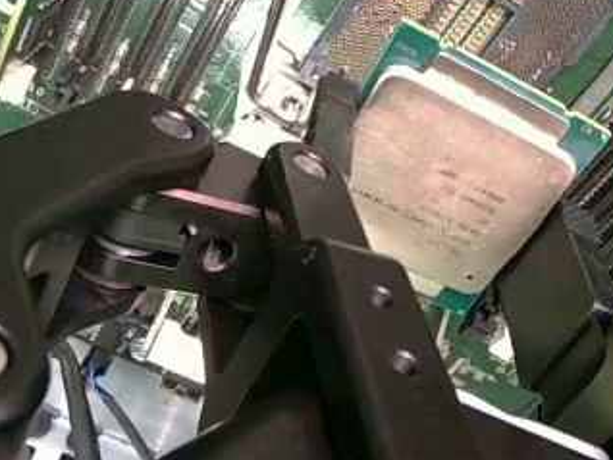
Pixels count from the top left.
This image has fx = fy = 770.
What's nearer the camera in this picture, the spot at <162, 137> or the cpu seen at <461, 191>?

the spot at <162, 137>

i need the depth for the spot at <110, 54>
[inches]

7.0 inches

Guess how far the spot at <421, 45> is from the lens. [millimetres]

133 millimetres

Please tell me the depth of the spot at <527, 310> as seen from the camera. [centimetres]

13.9 centimetres

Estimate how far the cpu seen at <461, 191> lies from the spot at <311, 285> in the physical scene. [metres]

0.060 metres

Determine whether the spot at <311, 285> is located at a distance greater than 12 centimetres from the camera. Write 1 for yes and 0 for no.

0

